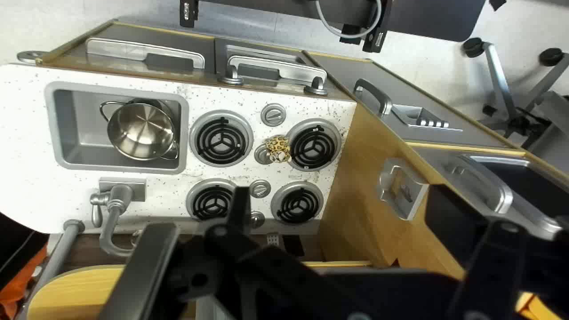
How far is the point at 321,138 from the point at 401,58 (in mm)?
686

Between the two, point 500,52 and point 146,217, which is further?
point 500,52

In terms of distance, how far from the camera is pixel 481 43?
1.180 metres

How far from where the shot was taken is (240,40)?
3.574ft

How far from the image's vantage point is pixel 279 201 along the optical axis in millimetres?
793

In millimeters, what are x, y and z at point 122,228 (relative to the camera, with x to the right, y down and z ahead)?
(-376, 157, 760)

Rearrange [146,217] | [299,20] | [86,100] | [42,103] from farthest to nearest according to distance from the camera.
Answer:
1. [299,20]
2. [146,217]
3. [86,100]
4. [42,103]

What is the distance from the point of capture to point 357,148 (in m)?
0.687

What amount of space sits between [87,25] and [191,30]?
0.314 m

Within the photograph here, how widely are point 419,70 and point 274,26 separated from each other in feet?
1.879

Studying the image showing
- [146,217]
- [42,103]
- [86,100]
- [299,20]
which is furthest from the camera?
[299,20]

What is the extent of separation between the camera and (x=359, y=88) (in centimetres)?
79.3

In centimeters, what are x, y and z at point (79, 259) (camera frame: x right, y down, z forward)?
(-43.5, 21.1, 69.4)

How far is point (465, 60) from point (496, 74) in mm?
125

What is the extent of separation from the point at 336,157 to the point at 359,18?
36.9 centimetres

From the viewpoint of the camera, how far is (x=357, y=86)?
0.785 m

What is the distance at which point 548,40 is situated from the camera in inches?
49.05

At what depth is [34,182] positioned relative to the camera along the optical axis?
66.5 cm

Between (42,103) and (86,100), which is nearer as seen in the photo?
(42,103)

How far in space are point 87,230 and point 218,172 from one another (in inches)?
13.02

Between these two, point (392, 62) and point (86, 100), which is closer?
point (86, 100)

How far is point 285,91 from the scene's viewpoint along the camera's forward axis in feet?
2.275

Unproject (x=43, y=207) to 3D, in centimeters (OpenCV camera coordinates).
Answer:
(-51.3, 10.0, 69.6)
